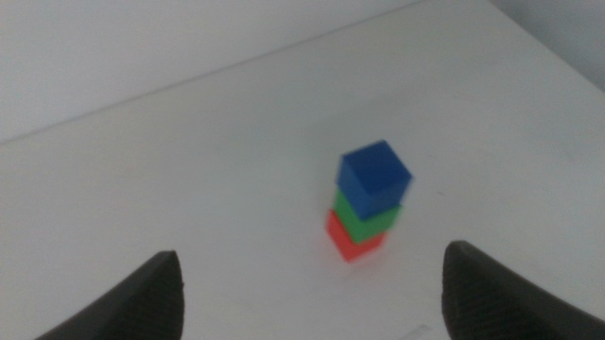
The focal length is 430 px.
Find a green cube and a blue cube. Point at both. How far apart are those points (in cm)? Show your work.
Green cube: at (371, 227), depth ~ 44.2 cm
Blue cube: at (374, 176), depth ~ 39.6 cm
Gap in the image plane ~ 5.3 cm
Depth gap = 44.2 - 39.6 = 4.6 cm
Total distance = sqrt(gap in the image plane**2 + depth gap**2) = sqrt(5.3**2 + 4.6**2) = 7.0 cm
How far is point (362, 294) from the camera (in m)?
0.492
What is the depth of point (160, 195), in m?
0.562
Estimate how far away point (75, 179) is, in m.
0.570
